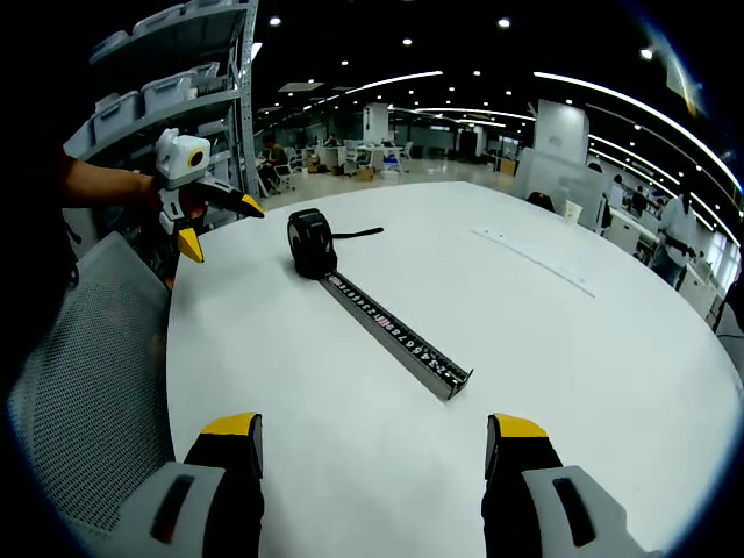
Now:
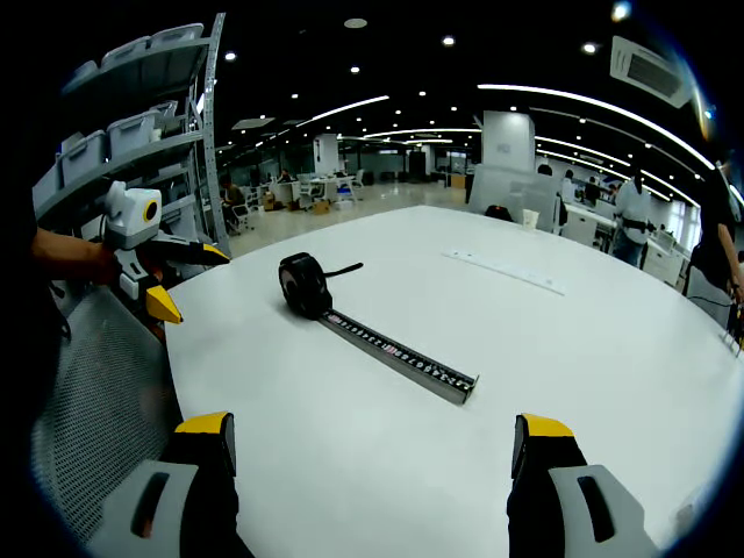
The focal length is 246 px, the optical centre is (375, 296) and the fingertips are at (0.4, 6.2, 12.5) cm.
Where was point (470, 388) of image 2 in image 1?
[460, 383]
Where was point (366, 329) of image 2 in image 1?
[364, 295]
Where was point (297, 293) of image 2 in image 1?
[300, 250]
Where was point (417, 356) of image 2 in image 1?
[410, 333]
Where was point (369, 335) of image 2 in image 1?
[364, 302]
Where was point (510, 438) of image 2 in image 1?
[484, 438]
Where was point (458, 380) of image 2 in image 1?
[448, 371]
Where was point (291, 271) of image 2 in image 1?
[297, 226]
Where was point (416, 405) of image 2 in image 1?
[401, 389]
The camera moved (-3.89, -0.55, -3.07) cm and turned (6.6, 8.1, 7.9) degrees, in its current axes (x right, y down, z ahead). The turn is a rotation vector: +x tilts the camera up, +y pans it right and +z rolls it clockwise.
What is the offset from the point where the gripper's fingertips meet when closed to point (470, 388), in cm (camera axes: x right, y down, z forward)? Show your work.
In image 1: (460, 383)
Lens distortion: too large to triangulate
Estimated depth ≈ 21.5 cm
Right of the camera ≈ 9.2 cm
Down from the camera ≈ 8.9 cm
From the fingertips = (right, down, depth) − fingertips = (9.2, 8.9, 21.5) − (0.4, 6.2, 12.5) = (8.8, 2.7, 9.0) cm
Between the fingers? no
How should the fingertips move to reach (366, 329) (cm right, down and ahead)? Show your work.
In image 1: (364, 295)
Lens distortion: small
With the camera's turn undone = (364, 295) rotated by (-6.6, -8.1, -7.9) degrees = (331, 328)
Shift in x = 331 − 366 = -35 px
Pixels from centre = 331 − 375 = -44 px
Depth = (focal length × move right − pixels from centre × move ahead) / shift = (246 × (-3.89) − (-44) × (-3.07)) / (-35) = (-956.94 − 135.08) / (-35) = -1092.02 / (-35) = 31.2 cm
Right of the camera = (x − centre x) × depth / focal length = (366 − 375) × 31.2 / 246 = -1.1 cm
Down from the camera = (y − centre y) × depth / focal length = (329 − 296) × 31.2 / 246 = 4.2 cm
From the fingertips = (right, down, depth) − fingertips = (-1.1, 4.2, 31.2) − (0.4, 6.2, 12.5) = (-1.5, -2.0, 18.7) cm
Between the fingers? no
